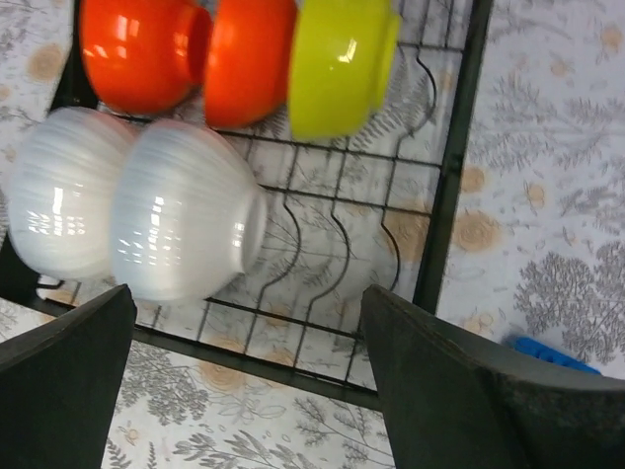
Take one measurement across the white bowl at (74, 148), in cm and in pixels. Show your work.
Real span: about 10.5 cm
Edge pixels: (50, 276), (81, 108)
Span in pixels = sqrt((81 - 50)^2 + (276 - 108)^2) = 171 px
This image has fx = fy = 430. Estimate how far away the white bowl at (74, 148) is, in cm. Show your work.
Distance = focal length * real span / span in pixels = 430 * 10.5 / 171 = 26.4 cm
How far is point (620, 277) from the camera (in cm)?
28.3
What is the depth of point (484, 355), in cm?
8.4
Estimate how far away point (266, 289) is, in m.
0.328
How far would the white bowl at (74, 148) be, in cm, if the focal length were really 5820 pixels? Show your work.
Distance = focal length * real span / span in pixels = 5820 * 10.5 / 171 = 357.4 cm
